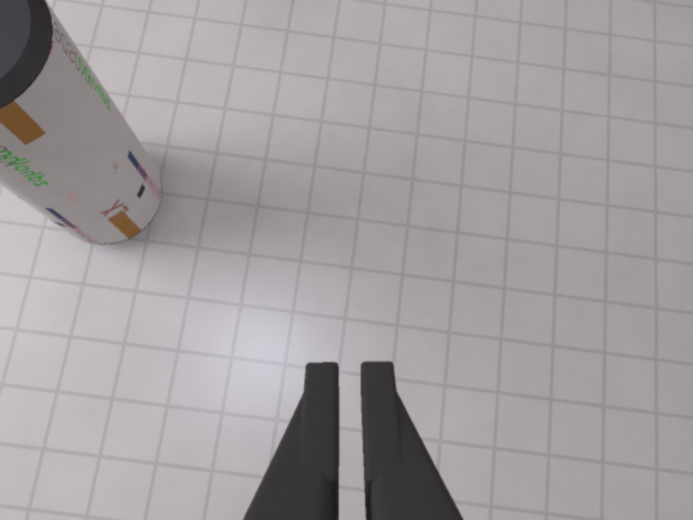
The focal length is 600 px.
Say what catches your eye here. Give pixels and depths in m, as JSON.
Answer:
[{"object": "can", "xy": [67, 133], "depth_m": 0.196}]

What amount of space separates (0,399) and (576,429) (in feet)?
0.868

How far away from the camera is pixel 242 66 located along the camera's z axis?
0.318m

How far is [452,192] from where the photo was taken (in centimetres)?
30.6

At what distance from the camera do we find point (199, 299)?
0.940 feet

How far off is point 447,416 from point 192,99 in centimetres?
20.4

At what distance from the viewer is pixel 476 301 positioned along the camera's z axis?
29.2cm

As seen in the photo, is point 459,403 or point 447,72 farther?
point 447,72

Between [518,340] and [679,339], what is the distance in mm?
80

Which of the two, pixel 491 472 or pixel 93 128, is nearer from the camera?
pixel 93 128

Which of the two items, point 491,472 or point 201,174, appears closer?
point 491,472

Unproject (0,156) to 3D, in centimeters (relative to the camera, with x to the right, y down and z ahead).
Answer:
(-10.9, -3.2, 18.8)

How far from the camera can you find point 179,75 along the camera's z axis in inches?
12.40

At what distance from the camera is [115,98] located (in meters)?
0.310

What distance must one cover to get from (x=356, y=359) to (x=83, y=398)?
12.6 cm

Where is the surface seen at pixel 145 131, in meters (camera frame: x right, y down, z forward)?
(-0.103, -0.066, 0.306)

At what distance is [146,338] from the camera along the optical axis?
11.06 inches

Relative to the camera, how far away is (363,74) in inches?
12.59
